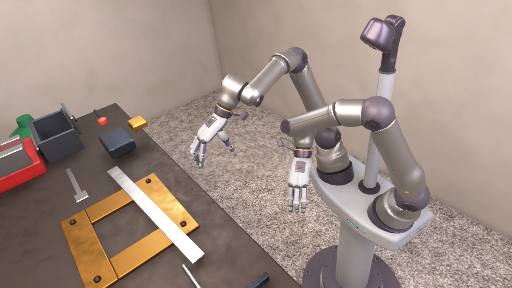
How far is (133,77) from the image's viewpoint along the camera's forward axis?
3254 mm

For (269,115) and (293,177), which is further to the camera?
(269,115)

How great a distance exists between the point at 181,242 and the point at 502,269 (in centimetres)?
184.9

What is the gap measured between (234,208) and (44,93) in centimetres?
199.3

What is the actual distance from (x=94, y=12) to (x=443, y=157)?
118.38 inches

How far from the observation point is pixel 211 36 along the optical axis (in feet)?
11.878

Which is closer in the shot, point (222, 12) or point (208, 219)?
point (208, 219)

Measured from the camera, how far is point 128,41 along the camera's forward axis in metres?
3.074

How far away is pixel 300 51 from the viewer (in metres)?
1.149

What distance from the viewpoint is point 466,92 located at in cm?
176.9

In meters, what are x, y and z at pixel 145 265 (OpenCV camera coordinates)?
(-0.387, 0.426, 1.113)

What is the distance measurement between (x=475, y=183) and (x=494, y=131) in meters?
0.390

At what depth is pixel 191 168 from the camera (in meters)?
2.821

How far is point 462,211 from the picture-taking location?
213.6 cm

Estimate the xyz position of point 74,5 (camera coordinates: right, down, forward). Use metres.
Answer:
(-1.531, -1.168, 2.679)

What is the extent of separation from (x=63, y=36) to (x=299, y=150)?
2609 millimetres

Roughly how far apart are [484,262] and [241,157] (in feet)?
6.144

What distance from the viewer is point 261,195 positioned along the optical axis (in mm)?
2474

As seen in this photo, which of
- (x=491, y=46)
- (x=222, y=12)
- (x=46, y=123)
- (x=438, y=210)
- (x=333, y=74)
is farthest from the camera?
(x=222, y=12)

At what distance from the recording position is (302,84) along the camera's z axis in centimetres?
120.3

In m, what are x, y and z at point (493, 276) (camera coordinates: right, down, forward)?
(1.342, 0.749, 1.795)

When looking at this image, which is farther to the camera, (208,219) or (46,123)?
(46,123)

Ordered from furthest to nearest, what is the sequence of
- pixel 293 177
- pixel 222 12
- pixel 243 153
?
pixel 222 12
pixel 243 153
pixel 293 177
